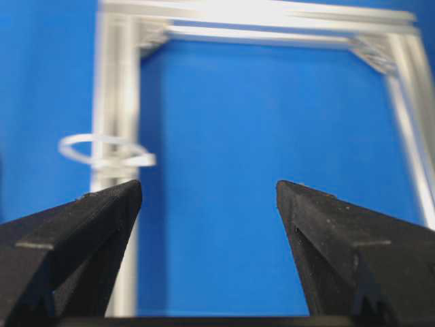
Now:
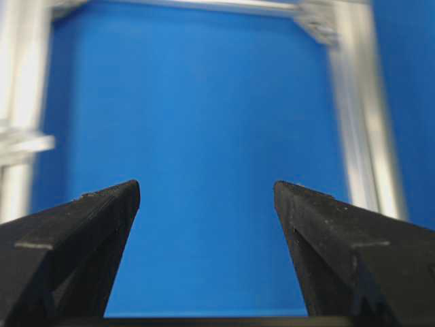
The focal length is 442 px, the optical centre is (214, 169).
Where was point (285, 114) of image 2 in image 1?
[347, 137]
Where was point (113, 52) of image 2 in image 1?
[193, 84]
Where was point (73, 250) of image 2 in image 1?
on the gripper
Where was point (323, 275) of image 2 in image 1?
on the gripper
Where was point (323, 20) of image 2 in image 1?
[377, 51]
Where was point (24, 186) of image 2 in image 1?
hidden
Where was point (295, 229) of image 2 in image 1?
on the gripper
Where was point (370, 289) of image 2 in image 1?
on the gripper
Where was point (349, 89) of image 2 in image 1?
[407, 113]
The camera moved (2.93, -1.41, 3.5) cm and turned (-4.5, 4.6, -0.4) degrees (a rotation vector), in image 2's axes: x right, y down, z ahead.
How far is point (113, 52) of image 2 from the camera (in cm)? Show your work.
Match in image 1: (193, 84)
Lens distortion: small
With the camera's turn undone = (193, 84) rotated by (4.5, -4.6, 0.4) degrees = (157, 46)
Parallax in x = 157 - 113 = 44 px
Pixels from centre = 157 - 214 = -57 px
Depth = (focal length × move right - pixels from centre × move ahead) / parallax = (442 × 2.93 - (-57) × 3.5) / 44 = (1295.06 - (-199.5)) / 44 = 1494.56 / 44 = 34.0 cm
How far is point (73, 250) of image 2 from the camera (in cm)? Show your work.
Match in image 1: it moves with the camera, so can't triangulate
Depth ≈ 9.9 cm
